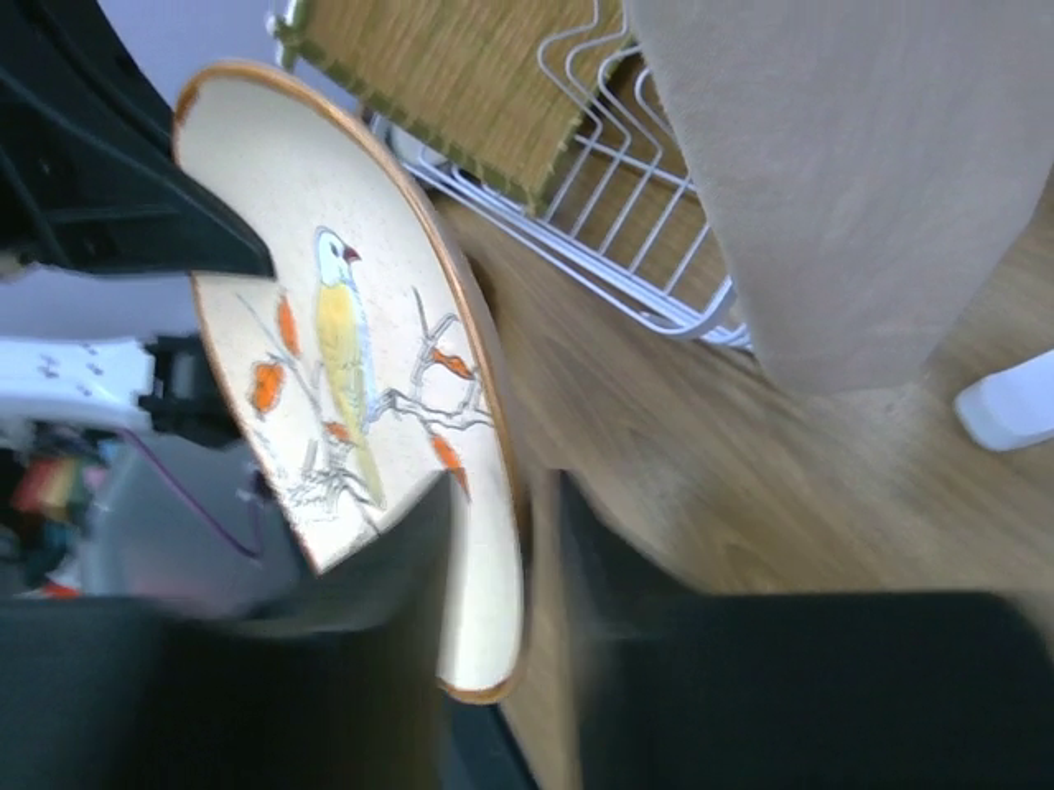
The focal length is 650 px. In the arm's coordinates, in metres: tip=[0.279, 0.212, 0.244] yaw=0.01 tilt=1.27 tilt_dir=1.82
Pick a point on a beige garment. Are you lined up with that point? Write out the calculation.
Beige garment: pixel (865, 139)
Where the gripper would land if it went straight down: (507, 484)
Error right in the picture ≈ 0.083 m
Error up in the picture ≈ 0.067 m
Picture right, in the arm's axes = (cos(yaw), sin(yaw)) = (cos(0.01), sin(0.01)) = (1.000, 0.010)
Picture up, in the arm's axes = (-sin(yaw), cos(yaw)) = (-0.010, 1.000)
Move = error right * picture right + error up * picture up = 0.083 * (1.000, 0.010) + 0.067 * (-0.010, 1.000) = (0.082, 0.068) m
Goal = tip + move = (0.279, 0.212) + (0.082, 0.068) = (0.361, 0.280) m
Distance to move = sqrt(0.082^2 + 0.068^2) = 0.107 m
Lined up (within 0.02 m)? 0.107 >= 0.02, so no
